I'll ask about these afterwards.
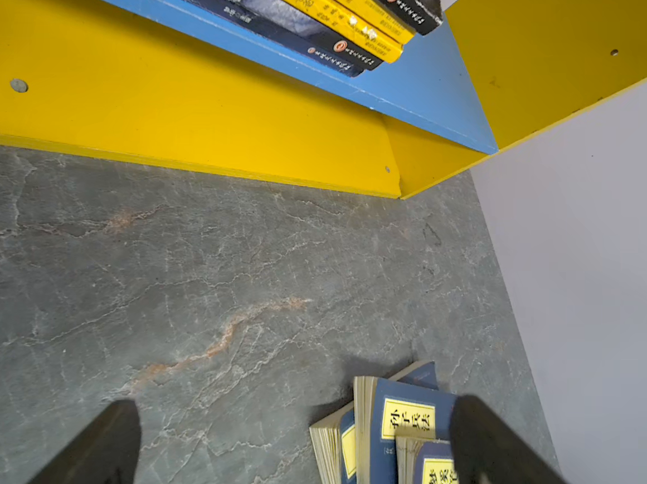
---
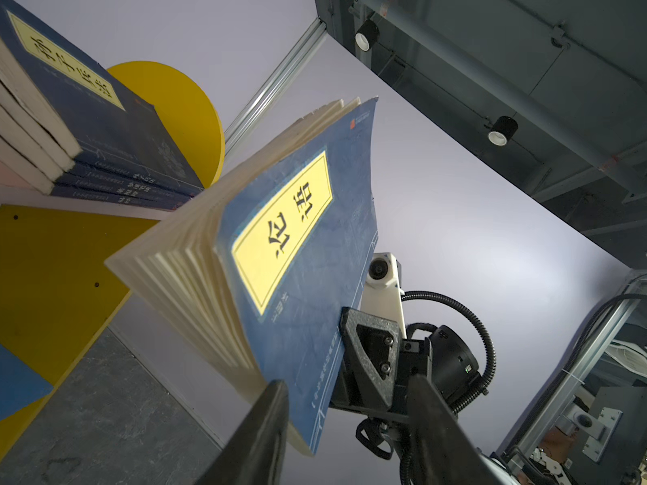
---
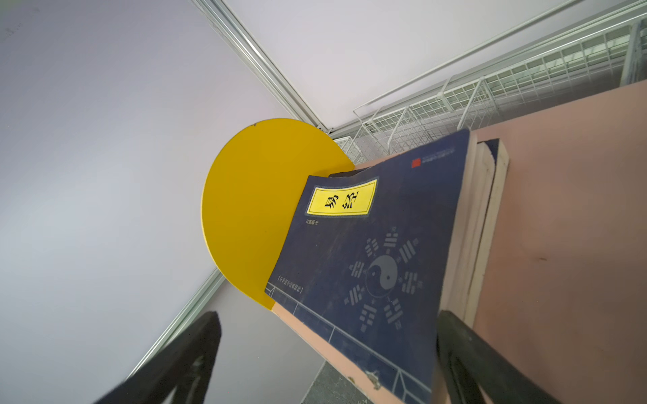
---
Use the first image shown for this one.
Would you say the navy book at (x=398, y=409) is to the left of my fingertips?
No.

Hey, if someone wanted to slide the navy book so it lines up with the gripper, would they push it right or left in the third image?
Left.

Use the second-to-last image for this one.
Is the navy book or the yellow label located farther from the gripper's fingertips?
The navy book.

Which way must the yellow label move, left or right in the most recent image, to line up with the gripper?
Left.

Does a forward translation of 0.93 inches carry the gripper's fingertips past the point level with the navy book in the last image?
No.

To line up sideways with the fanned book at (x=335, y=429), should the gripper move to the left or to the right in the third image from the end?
Right.

